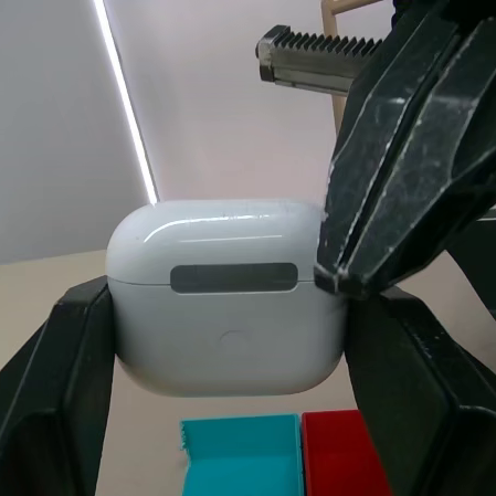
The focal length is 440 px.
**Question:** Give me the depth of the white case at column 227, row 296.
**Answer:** 84 mm

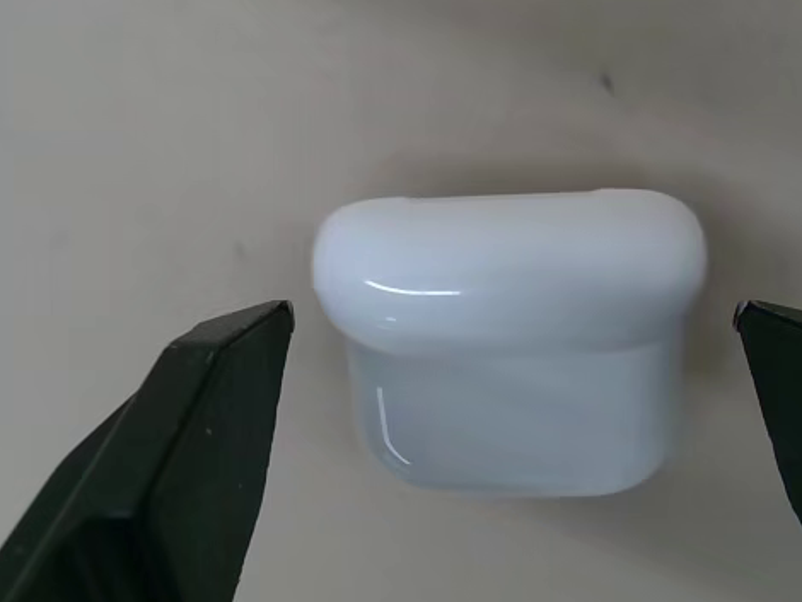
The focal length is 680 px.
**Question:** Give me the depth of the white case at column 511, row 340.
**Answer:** 87 mm

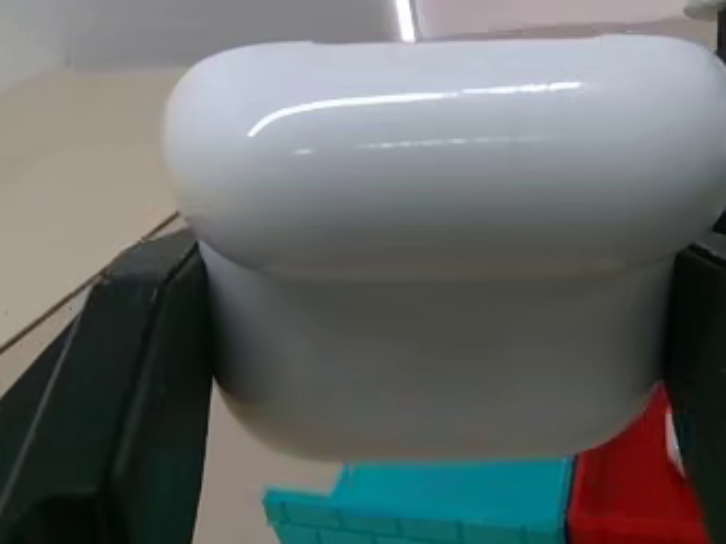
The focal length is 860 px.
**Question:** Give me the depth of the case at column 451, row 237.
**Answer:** 76 mm

